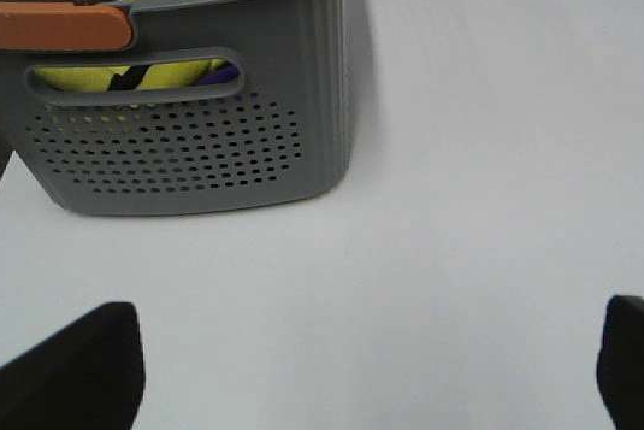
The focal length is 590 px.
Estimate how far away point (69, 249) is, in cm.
41.7
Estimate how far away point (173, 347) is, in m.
0.370
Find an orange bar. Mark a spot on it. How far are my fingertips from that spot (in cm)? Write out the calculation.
Where the fingertips would meet: at (369, 339), depth ≈ 12.1 cm
Orange bar: at (60, 27), depth ≈ 28.8 cm
Forward = object depth - fingertip depth = 28.8 - 12.1 = 16.7 cm
Right of the fingertips ≈ -14.8 cm
Down from the fingertips ≈ -10.7 cm
Straight-line distance = √(forward² + right² + down²) = √(16.7² + (-14.8)² + (-10.7)²) = 24.7 cm
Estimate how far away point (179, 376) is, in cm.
35.8
